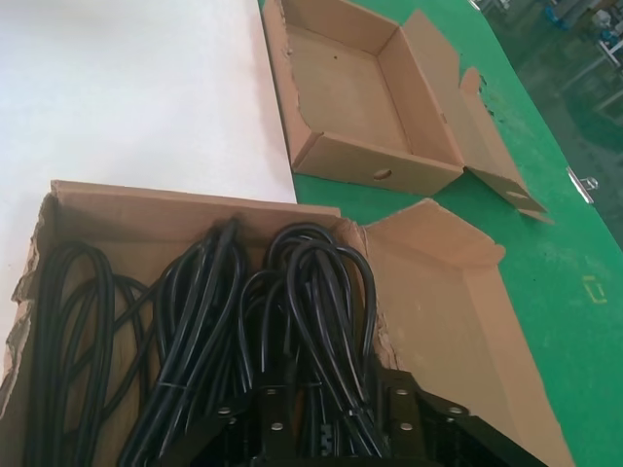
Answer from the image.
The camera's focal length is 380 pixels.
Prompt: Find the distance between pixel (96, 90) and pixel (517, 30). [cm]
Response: 422.5 centimeters

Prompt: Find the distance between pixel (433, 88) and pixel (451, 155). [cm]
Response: 10.2 centimeters

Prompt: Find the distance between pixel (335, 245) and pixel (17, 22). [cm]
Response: 29.5 centimeters

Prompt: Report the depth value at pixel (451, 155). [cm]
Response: 40.0 centimeters

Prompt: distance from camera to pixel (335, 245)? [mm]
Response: 239 millimeters

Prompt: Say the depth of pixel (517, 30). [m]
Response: 3.509 meters

